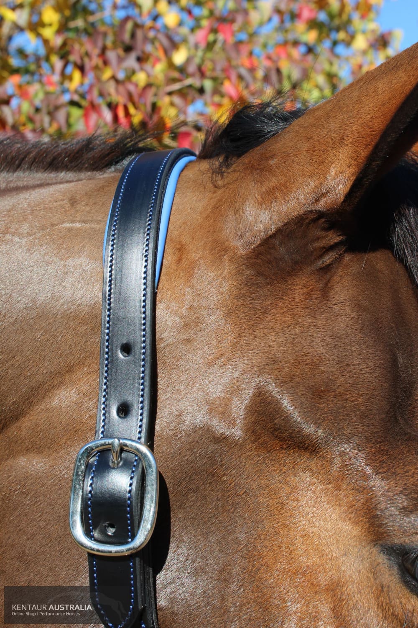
Q: What's the camera depth reading for the silver buckle?
A: 0.396 m or so.
Q: Find the depth of the spot at pixel <208, 263>.
A: 0.423 m.
Q: What depth does the camera see the spot at pixel <59, 461> at?
A: The spot at pixel <59, 461> sits about 0.416 m away.
Q: How far does the camera sit from the spot at pixel <208, 480>?
A: Estimated at 0.406 m.
Q: Less than 0.2 m from the camera: is that where the spot at pixel <282, 245> is?
A: no
